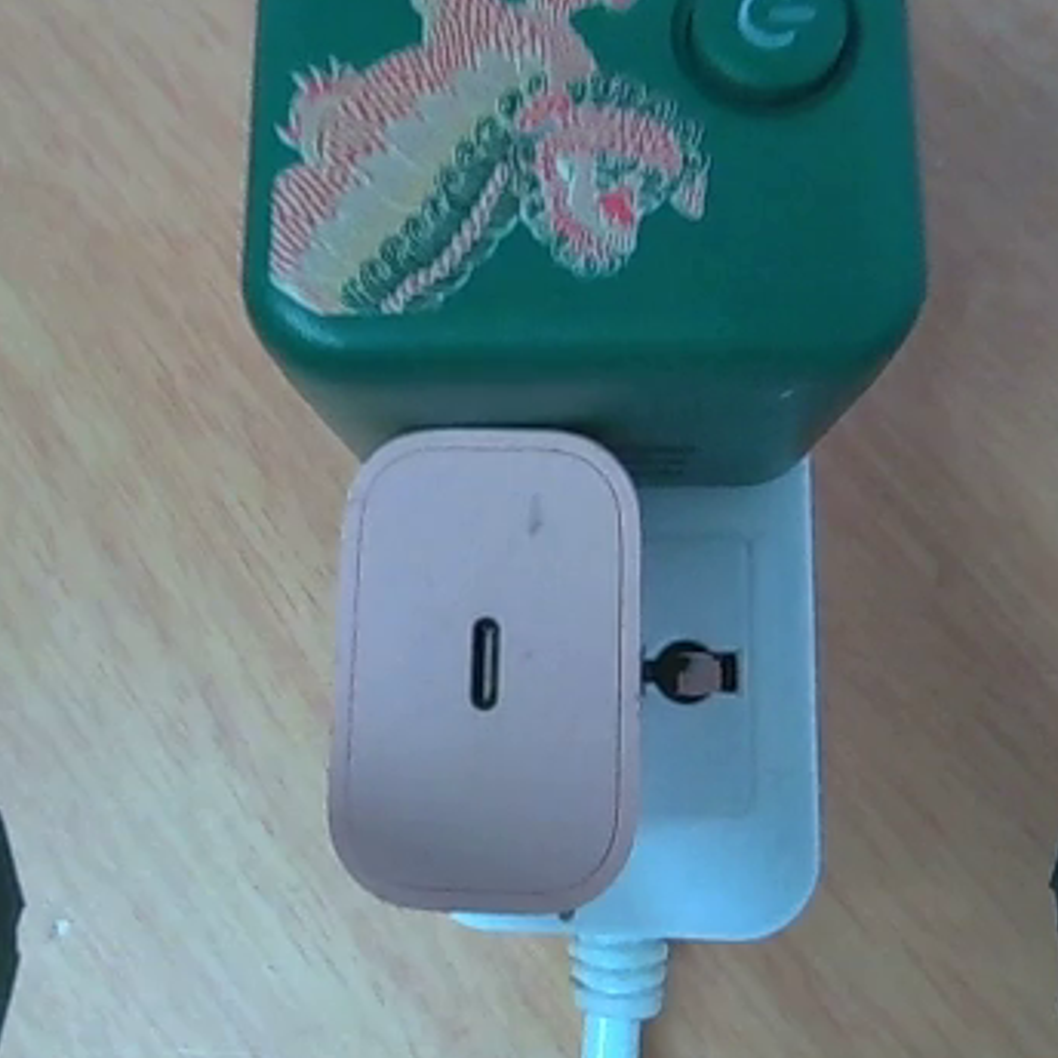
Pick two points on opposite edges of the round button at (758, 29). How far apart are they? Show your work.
True size ≈ 1.3 cm
Edges: (687, 29), (856, 29)
Size in the image = 856 - 687 = 169 px
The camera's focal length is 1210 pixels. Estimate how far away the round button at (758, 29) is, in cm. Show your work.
Depth = focal length · true size / size in the image = 1210 · 1.3 / 169 = 9.3 cm
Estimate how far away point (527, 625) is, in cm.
10.7
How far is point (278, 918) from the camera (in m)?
0.175
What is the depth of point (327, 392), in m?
0.101
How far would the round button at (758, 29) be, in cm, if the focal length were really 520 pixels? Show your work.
Depth = focal length · true size / size in the image = 520 · 1.3 / 169 = 4.0 cm
